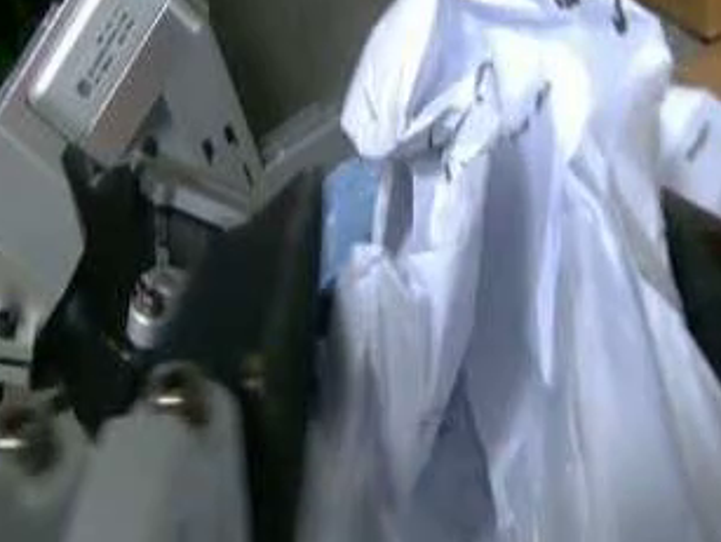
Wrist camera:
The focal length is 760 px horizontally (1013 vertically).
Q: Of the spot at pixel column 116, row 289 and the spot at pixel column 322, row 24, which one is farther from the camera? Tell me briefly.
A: It's the spot at pixel column 322, row 24.
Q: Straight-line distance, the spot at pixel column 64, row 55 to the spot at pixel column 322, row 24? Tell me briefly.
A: 97.0 cm
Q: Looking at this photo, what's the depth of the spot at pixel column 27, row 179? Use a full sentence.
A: The camera is 16.9 cm from the spot at pixel column 27, row 179.
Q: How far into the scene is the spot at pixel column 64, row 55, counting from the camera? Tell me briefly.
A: Its depth is about 16.4 cm.
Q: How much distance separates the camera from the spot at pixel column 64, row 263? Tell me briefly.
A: About 17.3 cm from the camera.
